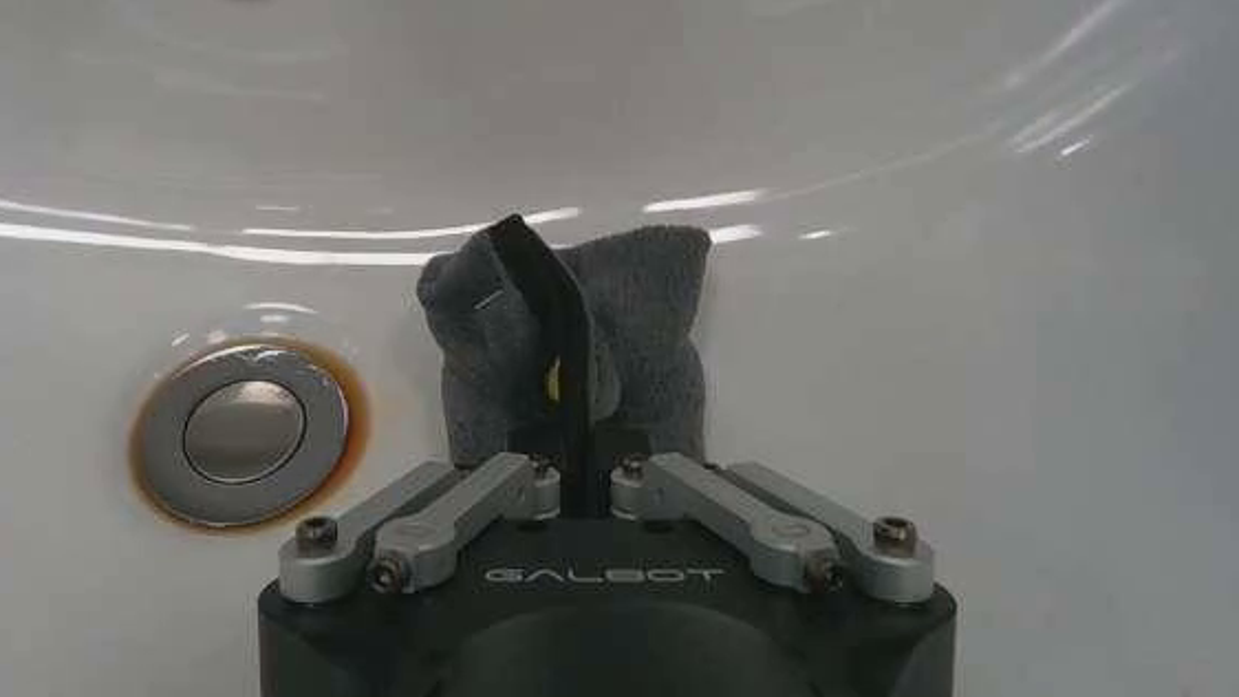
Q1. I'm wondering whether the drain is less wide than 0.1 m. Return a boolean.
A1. true

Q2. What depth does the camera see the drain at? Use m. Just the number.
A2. 0.250

